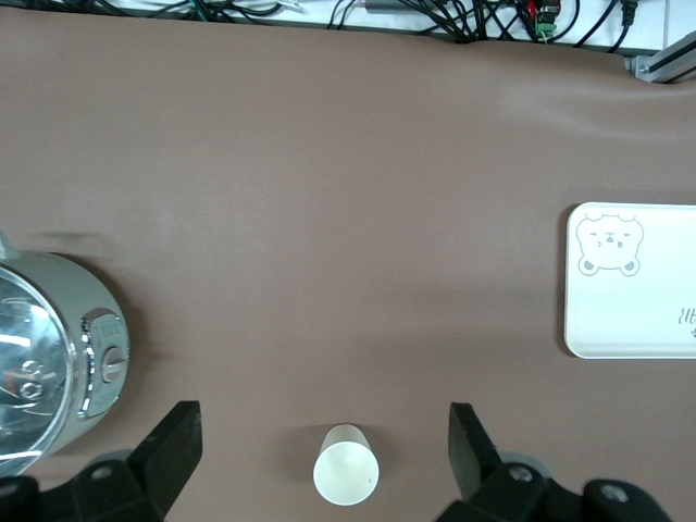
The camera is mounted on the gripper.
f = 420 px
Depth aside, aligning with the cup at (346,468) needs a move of 0 centimetres right and 21 centimetres down.
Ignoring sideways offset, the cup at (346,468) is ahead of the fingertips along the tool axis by 32 centimetres.
